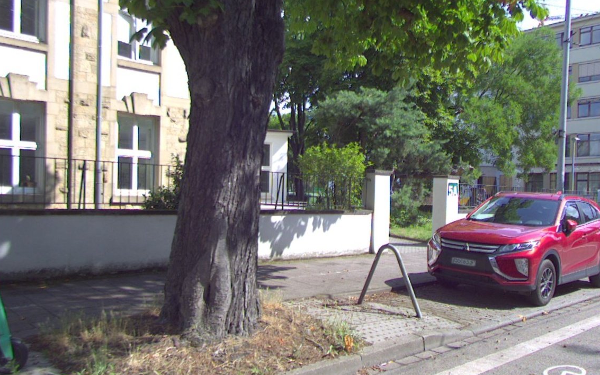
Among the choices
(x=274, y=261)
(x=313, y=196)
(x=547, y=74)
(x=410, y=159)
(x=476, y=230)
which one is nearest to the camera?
(x=476, y=230)

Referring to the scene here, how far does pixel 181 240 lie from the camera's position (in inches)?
189

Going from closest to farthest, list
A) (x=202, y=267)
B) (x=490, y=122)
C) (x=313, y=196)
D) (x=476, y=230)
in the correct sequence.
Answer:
(x=202, y=267) → (x=476, y=230) → (x=313, y=196) → (x=490, y=122)

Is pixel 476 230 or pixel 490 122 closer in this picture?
pixel 476 230

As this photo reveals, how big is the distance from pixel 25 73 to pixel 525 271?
39.7 ft

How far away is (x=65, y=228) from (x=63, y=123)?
676 centimetres

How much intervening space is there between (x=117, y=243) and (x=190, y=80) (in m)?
4.51

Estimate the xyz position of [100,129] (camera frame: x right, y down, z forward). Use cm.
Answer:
(-536, -149, 1420)

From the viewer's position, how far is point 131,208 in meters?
8.54

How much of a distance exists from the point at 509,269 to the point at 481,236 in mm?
599

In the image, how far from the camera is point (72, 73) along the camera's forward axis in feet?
45.0

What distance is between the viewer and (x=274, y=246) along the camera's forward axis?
1046 centimetres

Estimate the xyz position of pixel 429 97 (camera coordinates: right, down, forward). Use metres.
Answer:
(6.53, -4.36, 26.54)

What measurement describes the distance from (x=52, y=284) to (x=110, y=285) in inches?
31.1

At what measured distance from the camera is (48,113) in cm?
1340

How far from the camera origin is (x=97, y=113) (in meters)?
14.1

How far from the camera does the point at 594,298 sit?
838 centimetres

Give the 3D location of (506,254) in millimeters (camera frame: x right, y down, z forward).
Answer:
(2933, 916, 7451)

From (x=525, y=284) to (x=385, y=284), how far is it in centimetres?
204

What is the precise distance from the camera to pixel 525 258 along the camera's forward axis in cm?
752

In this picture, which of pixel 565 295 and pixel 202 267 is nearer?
pixel 202 267

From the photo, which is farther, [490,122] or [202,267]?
[490,122]

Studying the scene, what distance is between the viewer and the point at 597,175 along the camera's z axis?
205 feet
